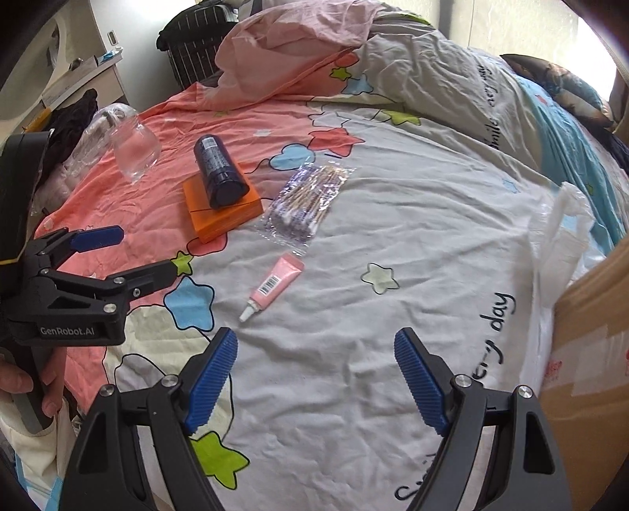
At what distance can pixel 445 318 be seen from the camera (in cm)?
18.5

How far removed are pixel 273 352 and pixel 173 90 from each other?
3.726 ft

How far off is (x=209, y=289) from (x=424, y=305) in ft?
0.650

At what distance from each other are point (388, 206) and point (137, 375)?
32.2 cm

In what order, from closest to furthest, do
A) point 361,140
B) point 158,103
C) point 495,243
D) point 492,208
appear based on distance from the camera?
point 495,243 → point 492,208 → point 361,140 → point 158,103

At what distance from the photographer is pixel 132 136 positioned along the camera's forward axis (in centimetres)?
29.1

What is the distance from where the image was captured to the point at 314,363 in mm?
180

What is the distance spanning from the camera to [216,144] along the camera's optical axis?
255 mm

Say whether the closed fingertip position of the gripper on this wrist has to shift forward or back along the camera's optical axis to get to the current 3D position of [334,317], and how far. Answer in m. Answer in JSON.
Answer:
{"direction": "forward", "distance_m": 0.066}

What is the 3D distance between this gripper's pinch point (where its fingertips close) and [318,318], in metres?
0.067

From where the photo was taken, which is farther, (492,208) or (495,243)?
(492,208)

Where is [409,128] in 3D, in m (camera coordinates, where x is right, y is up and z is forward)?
(0.153, 0.228, 0.323)

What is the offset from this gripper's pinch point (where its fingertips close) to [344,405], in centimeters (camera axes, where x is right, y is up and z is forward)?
(2.1, -6.8, 3.4)

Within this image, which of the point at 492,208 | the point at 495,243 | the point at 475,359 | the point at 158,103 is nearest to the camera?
the point at 475,359

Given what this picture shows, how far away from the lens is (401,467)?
0.436ft

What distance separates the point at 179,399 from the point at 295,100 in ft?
1.634

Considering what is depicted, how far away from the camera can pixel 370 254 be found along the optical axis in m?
0.222

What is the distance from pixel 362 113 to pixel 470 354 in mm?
396

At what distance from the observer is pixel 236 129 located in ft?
1.141

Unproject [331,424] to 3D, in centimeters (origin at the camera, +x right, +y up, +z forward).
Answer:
(1.2, -11.9, 15.7)

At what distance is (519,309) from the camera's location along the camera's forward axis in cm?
17.8

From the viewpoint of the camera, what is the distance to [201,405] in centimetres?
6.9

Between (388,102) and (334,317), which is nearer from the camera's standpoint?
(334,317)

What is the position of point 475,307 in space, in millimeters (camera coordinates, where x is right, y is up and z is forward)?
(148, -36, 185)

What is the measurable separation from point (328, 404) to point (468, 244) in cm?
20.7

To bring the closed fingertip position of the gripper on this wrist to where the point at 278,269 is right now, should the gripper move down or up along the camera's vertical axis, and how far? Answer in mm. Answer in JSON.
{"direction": "up", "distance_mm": 36}

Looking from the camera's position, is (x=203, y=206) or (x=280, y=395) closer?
(x=280, y=395)
